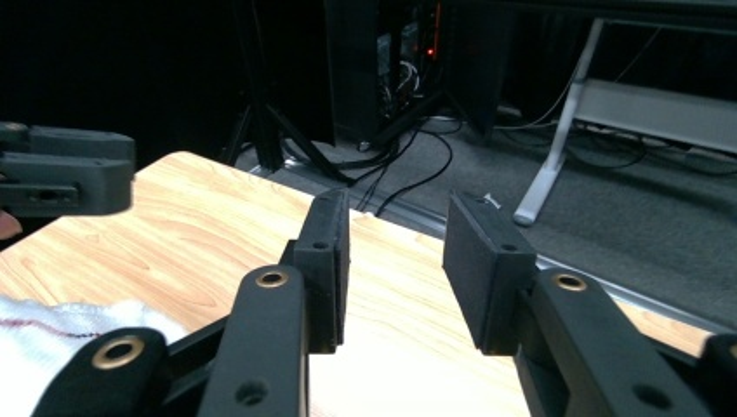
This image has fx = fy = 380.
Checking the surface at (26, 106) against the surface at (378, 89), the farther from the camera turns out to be the surface at (378, 89).
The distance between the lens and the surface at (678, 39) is 134cm.
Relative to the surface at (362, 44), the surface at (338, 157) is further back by 31cm.
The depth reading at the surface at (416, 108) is 178cm.
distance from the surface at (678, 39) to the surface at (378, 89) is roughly 109cm
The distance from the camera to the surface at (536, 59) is 165cm.
